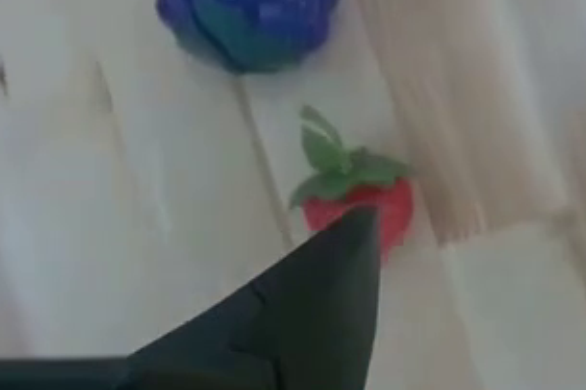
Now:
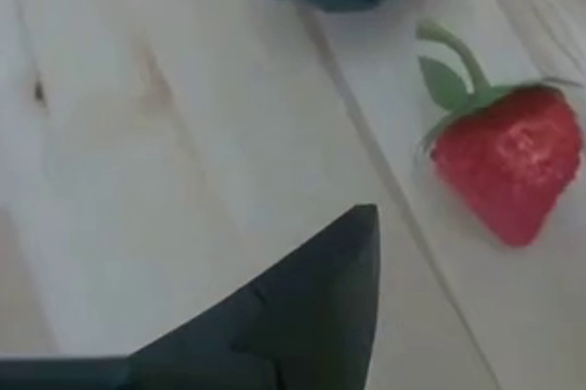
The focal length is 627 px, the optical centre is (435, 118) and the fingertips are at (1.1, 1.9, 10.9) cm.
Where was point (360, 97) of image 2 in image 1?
[263, 134]
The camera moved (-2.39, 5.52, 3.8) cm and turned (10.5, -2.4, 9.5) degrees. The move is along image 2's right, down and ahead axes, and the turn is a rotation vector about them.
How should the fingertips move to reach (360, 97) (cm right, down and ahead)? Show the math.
In image 1: (263, 134)
Lens distortion: small
With the camera's turn undone = (263, 134) rotated by (-10.5, 2.4, -9.5) degrees = (302, 276)
Shift in y = 276 - 97 = 179 px
Pixels from centre = 276 - 118 = 158 px
Depth = (focal length · move down - pixels from centre · move ahead) / shift = (627 · 5.52 - 158 · 3.8) / 179 = (3461.04 - 600.4) / 179 = 2860.64 / 179 = 16.0 cm
Right of the camera = (x - centre x) · depth / focal length = (360 - 435) · 16.0 / 627 = -1.9 cm
Down from the camera = (y - centre y) · depth / focal length = (97 - 118) · 16.0 / 627 = -0.5 cm
From the fingertips = (right, down, depth) - fingertips = (-1.9, -0.5, 16.0) - (1.1, 1.9, 10.9) = (-3.0, -2.4, 5.1) cm
Between the fingers? no
